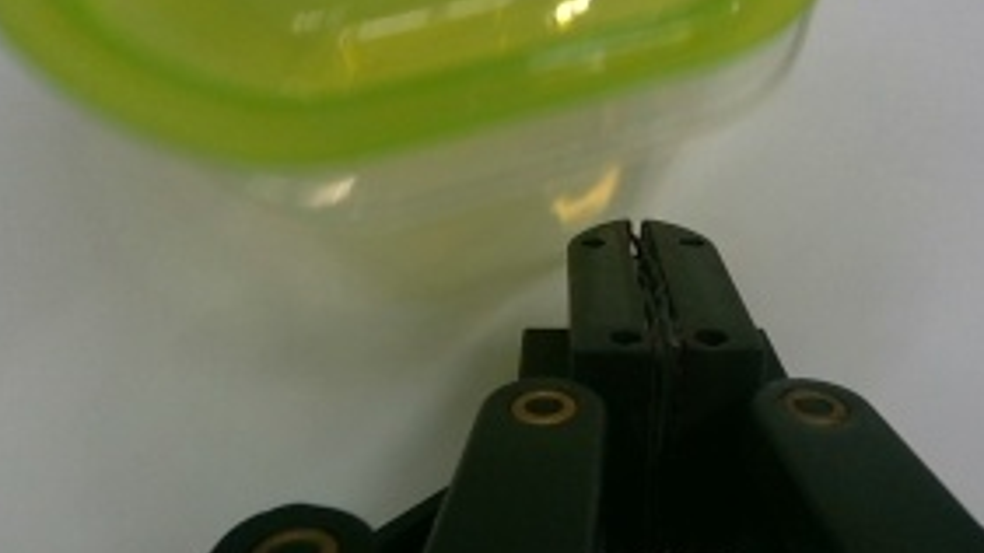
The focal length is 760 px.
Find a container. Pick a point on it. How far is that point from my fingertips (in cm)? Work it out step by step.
Where the fingertips would meet: pixel (628, 313), depth ≈ 11.4 cm
Container: pixel (432, 29), depth ≈ 15.2 cm
Forward = object depth - fingertip depth = 15.2 - 11.4 = 3.8 cm
Right of the fingertips ≈ -3.6 cm
Down from the fingertips ≈ -5.4 cm
Total distance = sqrt(forward^2 + right^2 + down^2) = sqrt(3.8^2 + (-3.6)^2 + (-5.4)^2) = 7.5 cm
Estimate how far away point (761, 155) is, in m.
0.14
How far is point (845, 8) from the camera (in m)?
0.16
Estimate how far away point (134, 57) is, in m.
0.14
